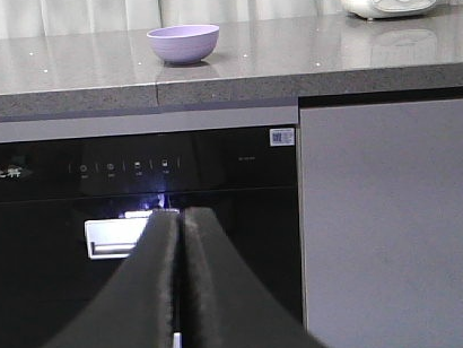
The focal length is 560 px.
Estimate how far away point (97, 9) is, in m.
1.512
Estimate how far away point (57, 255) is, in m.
1.015
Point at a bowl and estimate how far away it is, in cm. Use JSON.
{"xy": [186, 43], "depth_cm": 96.2}
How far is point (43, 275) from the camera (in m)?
1.029
